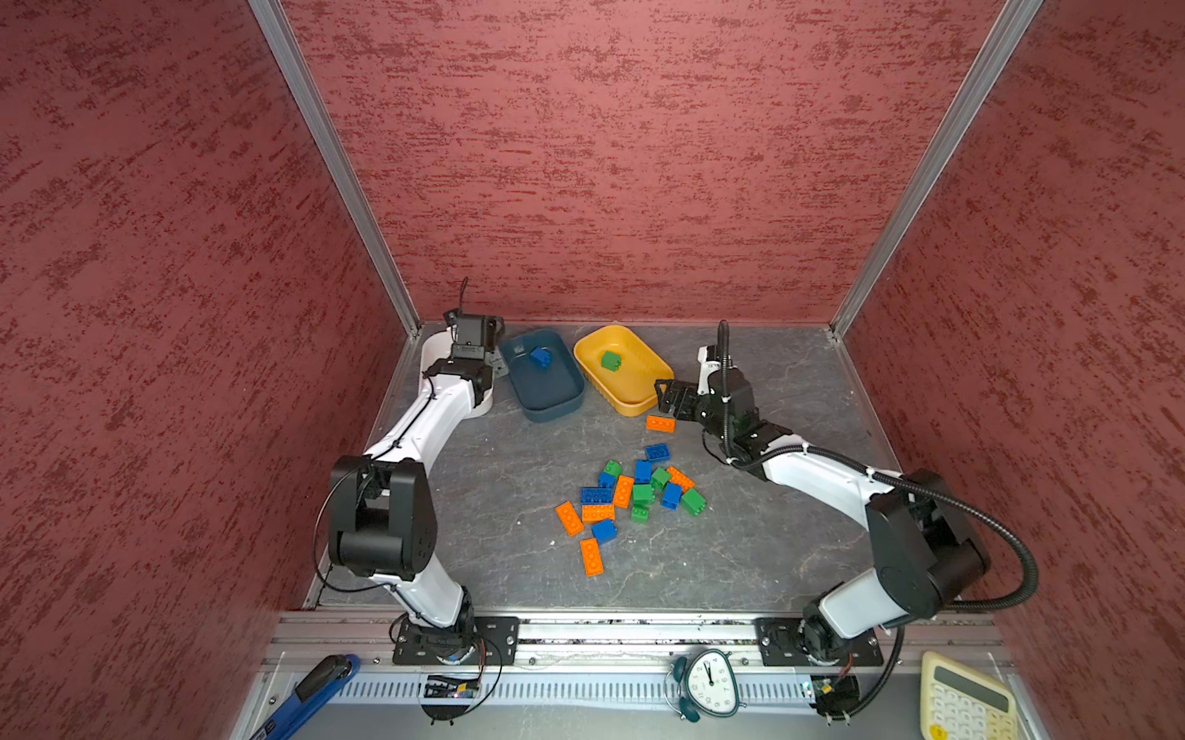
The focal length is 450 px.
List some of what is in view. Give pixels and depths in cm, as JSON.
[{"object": "blue lego brick in teal bin", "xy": [540, 357], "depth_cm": 114.5}, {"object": "green lego", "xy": [692, 499], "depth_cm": 89.9}, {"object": "blue lego", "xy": [655, 452], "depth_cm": 97.5}, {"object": "blue lego", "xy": [606, 531], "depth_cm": 87.8}, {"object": "orange lego middle flat", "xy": [591, 513], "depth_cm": 88.7}, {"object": "blue lego", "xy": [642, 470], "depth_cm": 94.8}]
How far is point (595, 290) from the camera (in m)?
1.18
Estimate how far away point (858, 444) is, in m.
1.02
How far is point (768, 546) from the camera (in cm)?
86.8
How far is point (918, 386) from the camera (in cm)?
96.9
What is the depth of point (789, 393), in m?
1.10
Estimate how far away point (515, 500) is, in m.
0.93
